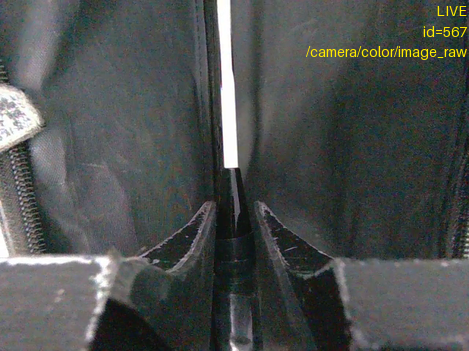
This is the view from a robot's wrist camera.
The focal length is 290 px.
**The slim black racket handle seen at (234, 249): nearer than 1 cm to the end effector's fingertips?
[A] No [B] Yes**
[A] No

